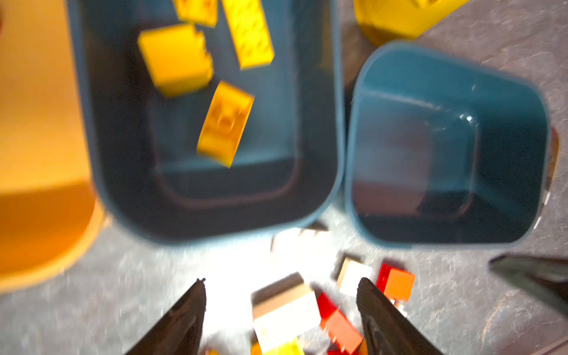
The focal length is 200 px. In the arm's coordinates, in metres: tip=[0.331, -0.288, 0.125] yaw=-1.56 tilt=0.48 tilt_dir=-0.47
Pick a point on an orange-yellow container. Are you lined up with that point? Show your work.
Orange-yellow container: at (52, 213)
Going straight down, the gripper lands at: (252, 224)
Offset right in the picture ≈ -0.163 m
Offset up in the picture ≈ 0.020 m
Picture right, in the arm's axes = (cos(yaw), sin(yaw)) = (cos(-1.56), sin(-1.56)) = (0.011, -1.000)
Picture up, in the arm's axes = (-sin(yaw), cos(yaw)) = (1.000, 0.011)
Move = offset right × picture right + offset up × picture up = -0.163 × (0.011, -1.000) + 0.020 × (1.000, 0.011) = (0.018, 0.163) m
Goal = tip + move = (0.331, -0.288) + (0.018, 0.163) = (0.349, -0.125) m
Length of the move = √(0.018² + 0.163²) = 0.164 m
Lined up (within 0.02 m)? 0.164 ≥ 0.02, so no
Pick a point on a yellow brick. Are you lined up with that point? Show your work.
Yellow brick: at (178, 59)
Going straight down, the gripper lands at: (252, 224)
Offset right in the picture ≈ -0.059 m
Offset up in the picture ≈ 0.131 m
Picture right, in the arm's axes = (cos(yaw), sin(yaw)) = (cos(-1.56), sin(-1.56)) = (0.011, -1.000)
Picture up, in the arm's axes = (-sin(yaw), cos(yaw)) = (1.000, 0.011)
Move = offset right × picture right + offset up × picture up = -0.059 × (0.011, -1.000) + 0.131 × (1.000, 0.011) = (0.130, 0.060) m
Goal = tip + move = (0.331, -0.288) + (0.130, 0.060) = (0.461, -0.228) m
Length of the move = √(0.130² + 0.060²) = 0.143 m
Lined up (within 0.02 m)? 0.143 ≥ 0.02, so no
